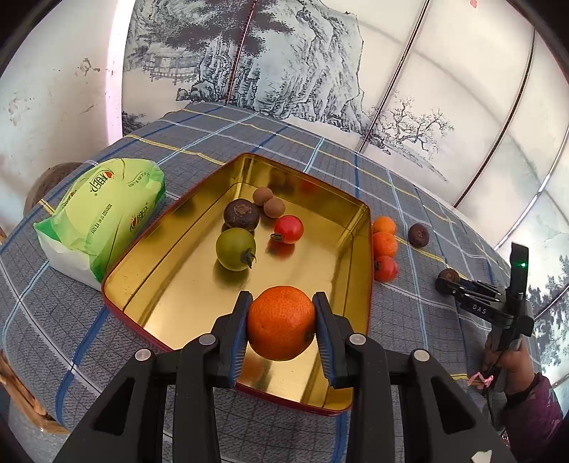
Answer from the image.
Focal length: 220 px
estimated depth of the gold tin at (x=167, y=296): 16.0 centimeters
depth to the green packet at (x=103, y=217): 12.7 centimeters
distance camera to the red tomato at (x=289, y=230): 22.1 centimeters
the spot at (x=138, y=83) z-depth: 52.5 centimeters
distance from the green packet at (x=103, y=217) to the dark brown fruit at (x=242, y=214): 13.4 centimeters
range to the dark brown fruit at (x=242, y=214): 21.8 centimeters
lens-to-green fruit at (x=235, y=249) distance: 17.4 centimeters
